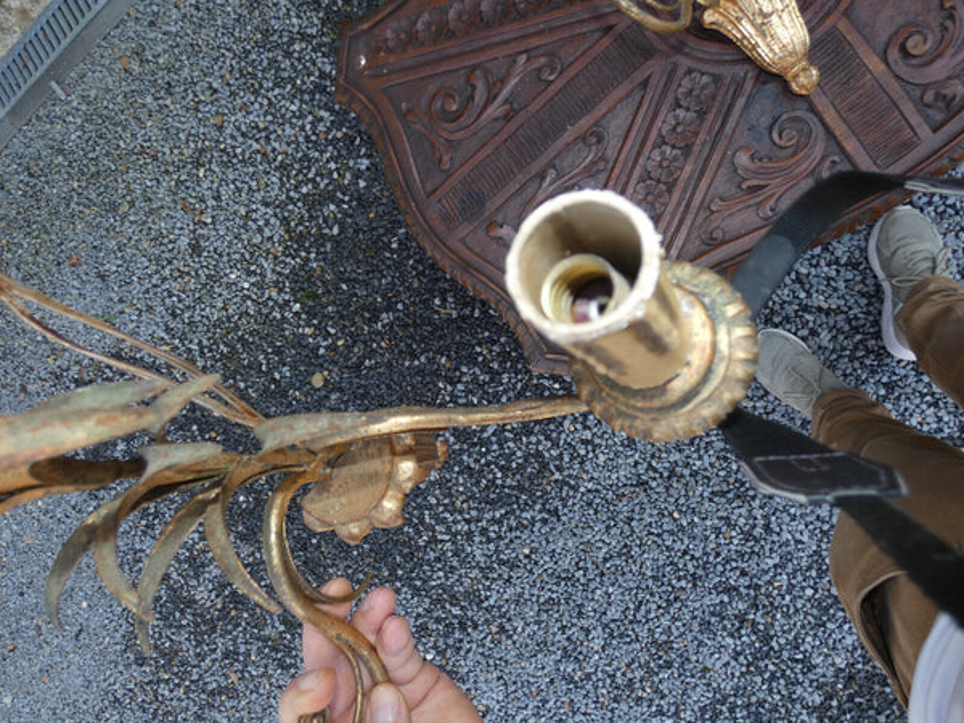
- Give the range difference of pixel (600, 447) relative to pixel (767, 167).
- 0.3 metres.
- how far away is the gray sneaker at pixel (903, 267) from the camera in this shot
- 1.4 metres.
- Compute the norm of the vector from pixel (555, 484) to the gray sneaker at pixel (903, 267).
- 0.7 metres.
